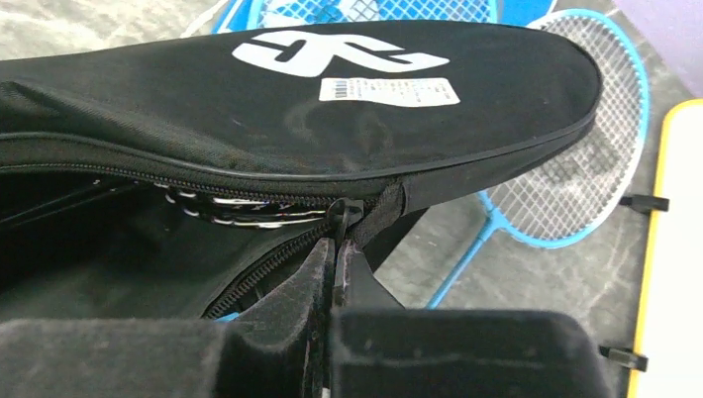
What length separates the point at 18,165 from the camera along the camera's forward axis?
0.157m

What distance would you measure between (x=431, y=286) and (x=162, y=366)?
356mm

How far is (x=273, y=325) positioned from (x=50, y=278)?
269mm

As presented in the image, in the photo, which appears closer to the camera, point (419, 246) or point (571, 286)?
point (419, 246)

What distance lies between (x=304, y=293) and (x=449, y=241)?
0.990 feet

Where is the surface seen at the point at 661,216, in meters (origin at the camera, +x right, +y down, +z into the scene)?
(0.303, 0.017, 0.411)

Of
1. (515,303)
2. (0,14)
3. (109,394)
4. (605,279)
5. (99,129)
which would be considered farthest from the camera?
(605,279)

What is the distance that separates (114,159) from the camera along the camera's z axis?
15.6 cm

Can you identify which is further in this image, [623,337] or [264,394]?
[623,337]

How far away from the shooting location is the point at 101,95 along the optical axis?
16.7 centimetres

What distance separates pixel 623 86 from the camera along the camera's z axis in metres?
0.435

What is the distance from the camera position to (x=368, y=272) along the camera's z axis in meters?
0.109

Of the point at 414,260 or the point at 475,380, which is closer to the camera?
the point at 475,380

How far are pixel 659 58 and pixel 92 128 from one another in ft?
1.795

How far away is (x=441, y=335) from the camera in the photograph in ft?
0.107

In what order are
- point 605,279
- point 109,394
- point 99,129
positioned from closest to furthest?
point 109,394 → point 99,129 → point 605,279

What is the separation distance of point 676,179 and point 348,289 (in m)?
0.450

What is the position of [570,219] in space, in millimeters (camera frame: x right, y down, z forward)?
(211, 20, 410)

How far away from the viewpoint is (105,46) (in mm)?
320

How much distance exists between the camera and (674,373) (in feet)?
1.225

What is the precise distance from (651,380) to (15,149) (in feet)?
1.608

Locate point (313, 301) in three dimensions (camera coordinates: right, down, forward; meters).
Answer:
(-0.008, 0.021, 0.088)

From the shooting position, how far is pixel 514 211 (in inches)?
15.38
